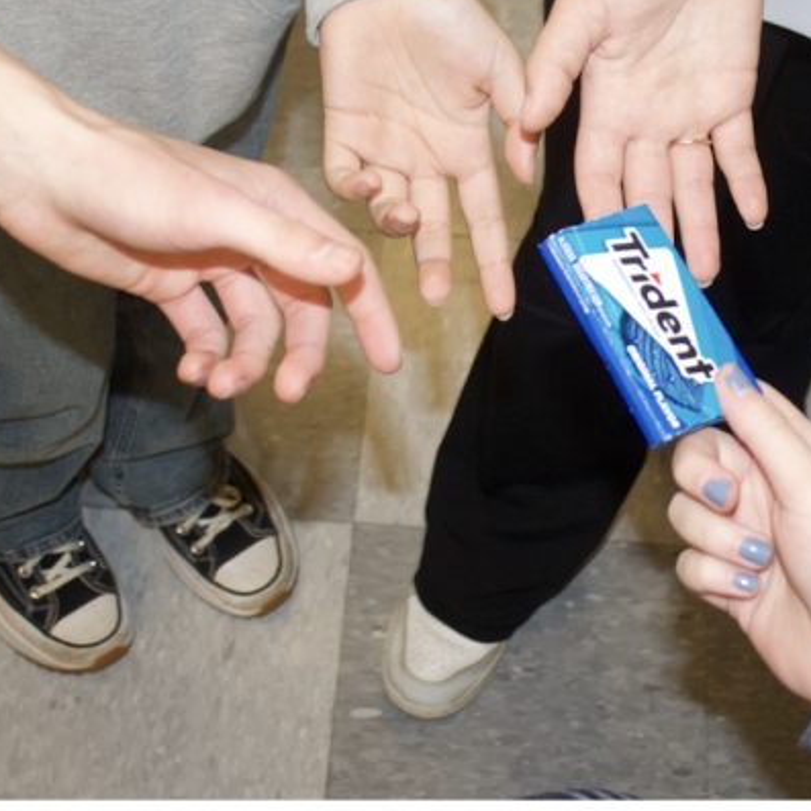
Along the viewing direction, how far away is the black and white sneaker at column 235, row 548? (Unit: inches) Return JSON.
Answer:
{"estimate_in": 49.8}
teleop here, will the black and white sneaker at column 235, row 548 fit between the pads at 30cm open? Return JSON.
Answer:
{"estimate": true}
